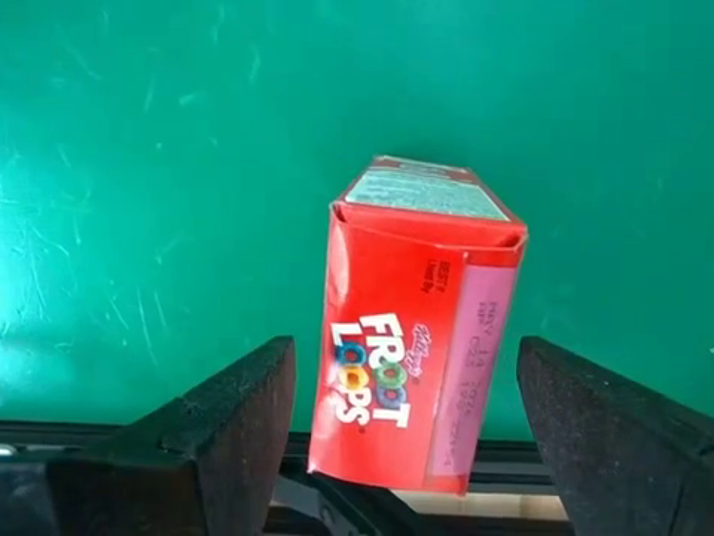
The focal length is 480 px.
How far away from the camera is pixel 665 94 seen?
19.7 centimetres

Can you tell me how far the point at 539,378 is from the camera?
9.3 centimetres

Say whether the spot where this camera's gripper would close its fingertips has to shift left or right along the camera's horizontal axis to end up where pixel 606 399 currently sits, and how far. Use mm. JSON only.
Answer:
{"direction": "right", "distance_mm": 27}

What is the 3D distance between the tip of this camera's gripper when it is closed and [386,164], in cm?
9.7

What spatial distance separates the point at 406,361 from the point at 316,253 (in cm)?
13.0

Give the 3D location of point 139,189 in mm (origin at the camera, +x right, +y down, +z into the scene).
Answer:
(-102, -37, 227)

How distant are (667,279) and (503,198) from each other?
3.41 inches

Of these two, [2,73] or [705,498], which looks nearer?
[705,498]

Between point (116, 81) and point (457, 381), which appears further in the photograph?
point (116, 81)

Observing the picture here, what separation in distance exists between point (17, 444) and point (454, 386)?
27.0 centimetres

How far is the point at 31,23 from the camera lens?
0.684 feet

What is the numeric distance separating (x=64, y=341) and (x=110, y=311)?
1.33 inches

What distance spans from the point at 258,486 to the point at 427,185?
3.66 inches

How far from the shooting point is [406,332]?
0.342 feet

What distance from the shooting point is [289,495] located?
0.762 feet

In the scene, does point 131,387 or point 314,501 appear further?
point 131,387

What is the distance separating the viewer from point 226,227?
0.23 m

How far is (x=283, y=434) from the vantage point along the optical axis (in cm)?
9.5

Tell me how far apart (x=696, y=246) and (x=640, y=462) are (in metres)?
0.19

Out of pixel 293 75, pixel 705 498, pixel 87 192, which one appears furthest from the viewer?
pixel 87 192

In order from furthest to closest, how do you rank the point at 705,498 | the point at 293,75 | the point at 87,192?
the point at 87,192 → the point at 293,75 → the point at 705,498

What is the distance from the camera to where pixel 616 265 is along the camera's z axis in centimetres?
22.0

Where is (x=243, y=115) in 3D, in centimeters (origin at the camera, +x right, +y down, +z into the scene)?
(-5.0, -6.7, 21.3)

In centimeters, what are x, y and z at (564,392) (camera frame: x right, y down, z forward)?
(3.7, 2.2, 8.4)

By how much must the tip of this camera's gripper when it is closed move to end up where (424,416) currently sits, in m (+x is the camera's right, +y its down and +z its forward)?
(0.004, 0.014, 0.000)

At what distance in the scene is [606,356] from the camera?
23.4cm

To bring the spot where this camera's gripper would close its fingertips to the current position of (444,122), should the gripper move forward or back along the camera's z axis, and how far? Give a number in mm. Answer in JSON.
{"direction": "forward", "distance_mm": 98}
